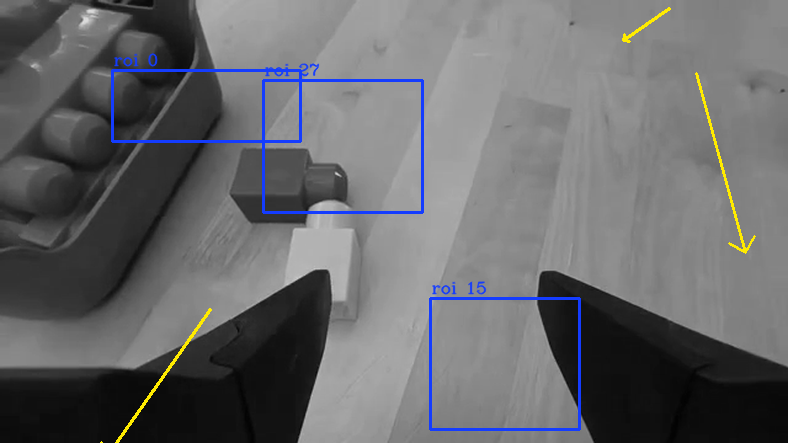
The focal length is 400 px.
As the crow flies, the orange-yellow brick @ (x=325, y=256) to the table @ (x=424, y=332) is 0.063 m.
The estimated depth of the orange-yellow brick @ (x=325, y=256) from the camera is 0.191 m.
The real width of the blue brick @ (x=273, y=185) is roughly 0.042 m.
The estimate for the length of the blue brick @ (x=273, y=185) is 0.062 m.
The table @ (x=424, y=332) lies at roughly 0.201 m from the camera.
